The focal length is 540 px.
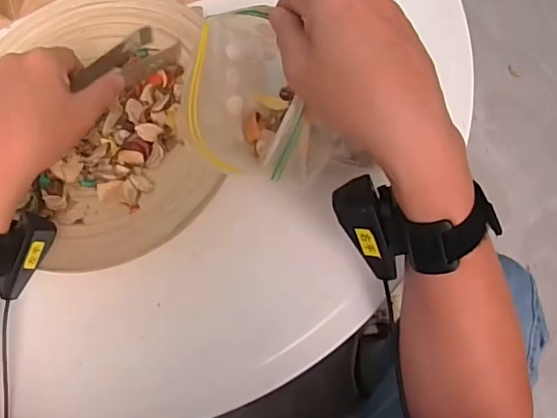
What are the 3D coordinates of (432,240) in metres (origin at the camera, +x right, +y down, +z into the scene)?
(0.093, 0.017, 0.308)

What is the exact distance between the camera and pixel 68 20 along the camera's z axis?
0.51 metres

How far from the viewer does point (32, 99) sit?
0.35 metres

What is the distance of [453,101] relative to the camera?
49.1 cm

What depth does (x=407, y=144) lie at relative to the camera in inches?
11.32

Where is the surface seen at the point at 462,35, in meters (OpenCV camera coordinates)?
(0.203, -0.171, 0.513)

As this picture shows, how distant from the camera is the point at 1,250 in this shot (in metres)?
0.35

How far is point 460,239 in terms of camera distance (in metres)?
0.30

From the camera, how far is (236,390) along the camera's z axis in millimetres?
427

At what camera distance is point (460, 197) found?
0.29 meters

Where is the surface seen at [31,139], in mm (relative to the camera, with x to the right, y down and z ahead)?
(-172, -51, 346)

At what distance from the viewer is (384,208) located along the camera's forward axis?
33.5 centimetres
